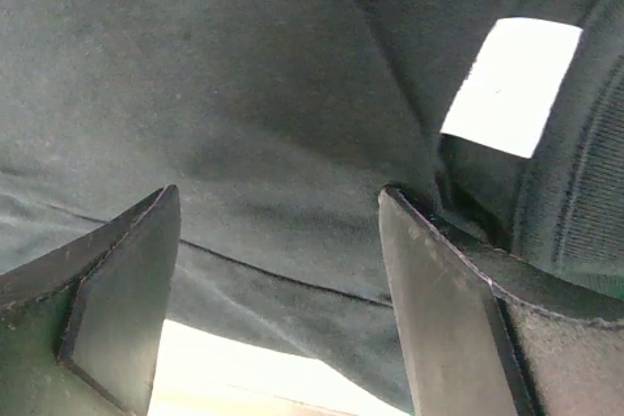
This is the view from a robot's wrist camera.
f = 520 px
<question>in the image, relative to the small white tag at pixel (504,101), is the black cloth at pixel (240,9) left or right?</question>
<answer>Left.</answer>
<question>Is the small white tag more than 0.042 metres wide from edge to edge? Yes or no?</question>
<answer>No.</answer>
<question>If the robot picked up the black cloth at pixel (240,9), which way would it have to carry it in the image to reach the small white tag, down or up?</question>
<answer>Down.</answer>
